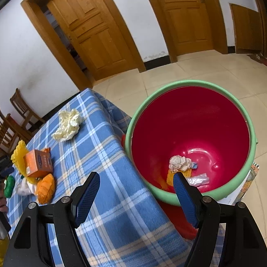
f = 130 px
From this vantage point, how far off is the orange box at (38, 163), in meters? 0.185 meters.
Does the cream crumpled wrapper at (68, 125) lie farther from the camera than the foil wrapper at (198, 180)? No.
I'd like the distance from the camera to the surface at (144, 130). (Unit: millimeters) 291 millimeters.
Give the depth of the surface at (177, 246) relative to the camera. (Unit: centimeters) 8.0 centimeters.
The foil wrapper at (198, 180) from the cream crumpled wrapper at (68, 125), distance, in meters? 0.372 meters.
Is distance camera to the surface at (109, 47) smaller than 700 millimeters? No.
